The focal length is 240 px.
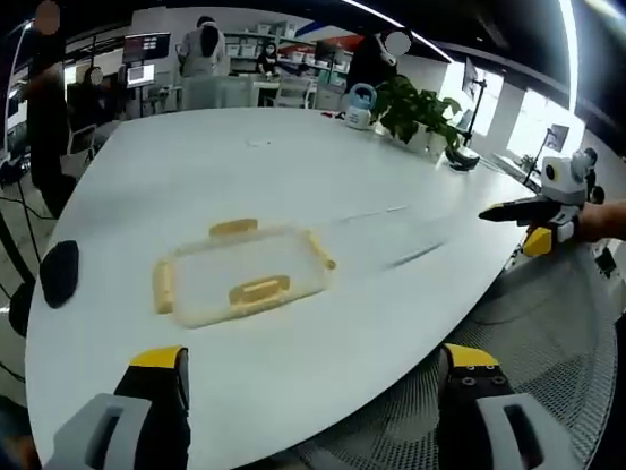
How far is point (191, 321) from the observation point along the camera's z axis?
19.4 centimetres

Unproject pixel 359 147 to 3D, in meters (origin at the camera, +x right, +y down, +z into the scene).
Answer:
(0.146, -0.279, 0.723)

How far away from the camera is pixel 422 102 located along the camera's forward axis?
741mm

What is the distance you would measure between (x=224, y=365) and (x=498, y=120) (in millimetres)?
6266

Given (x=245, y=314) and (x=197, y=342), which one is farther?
(x=245, y=314)

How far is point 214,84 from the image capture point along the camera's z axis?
4.046 feet

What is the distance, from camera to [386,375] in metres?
0.182

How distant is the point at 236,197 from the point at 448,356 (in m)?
0.357

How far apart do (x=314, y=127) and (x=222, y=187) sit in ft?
1.937

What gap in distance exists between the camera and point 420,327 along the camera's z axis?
0.749ft

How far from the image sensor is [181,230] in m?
0.287

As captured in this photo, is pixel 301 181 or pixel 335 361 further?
pixel 301 181

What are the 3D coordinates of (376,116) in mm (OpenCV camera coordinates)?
(272, -523, 938)

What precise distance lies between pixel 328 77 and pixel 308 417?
4.867 m

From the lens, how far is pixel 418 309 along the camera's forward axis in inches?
9.81

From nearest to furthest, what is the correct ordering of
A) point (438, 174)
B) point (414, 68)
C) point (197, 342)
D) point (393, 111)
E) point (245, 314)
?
point (197, 342), point (245, 314), point (438, 174), point (393, 111), point (414, 68)

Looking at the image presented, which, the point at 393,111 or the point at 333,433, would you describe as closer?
the point at 333,433

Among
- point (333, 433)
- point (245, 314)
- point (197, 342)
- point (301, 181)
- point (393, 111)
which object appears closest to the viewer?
point (333, 433)

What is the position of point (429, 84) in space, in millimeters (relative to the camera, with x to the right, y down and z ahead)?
(2977, -3959, 4820)

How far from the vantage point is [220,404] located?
0.461ft

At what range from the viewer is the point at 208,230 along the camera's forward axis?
29.7cm

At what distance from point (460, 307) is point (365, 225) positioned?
7.39 inches

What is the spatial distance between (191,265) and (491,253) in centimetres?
51.1
